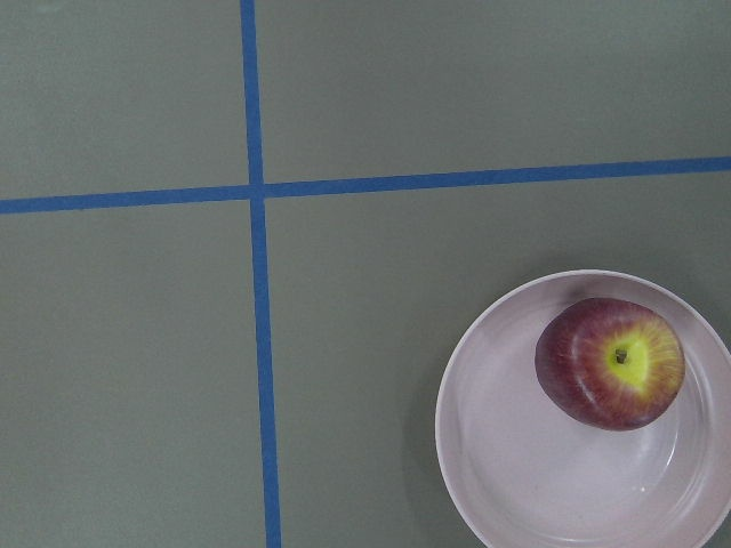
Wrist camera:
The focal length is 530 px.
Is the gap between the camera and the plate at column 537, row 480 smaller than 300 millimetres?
No.
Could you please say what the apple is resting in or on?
The apple is resting in a round, shallow, pale pinkish dish.
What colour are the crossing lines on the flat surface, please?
The crossing lines are blue.
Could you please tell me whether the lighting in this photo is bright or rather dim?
Rather dim.
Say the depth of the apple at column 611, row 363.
About 297 millimetres.
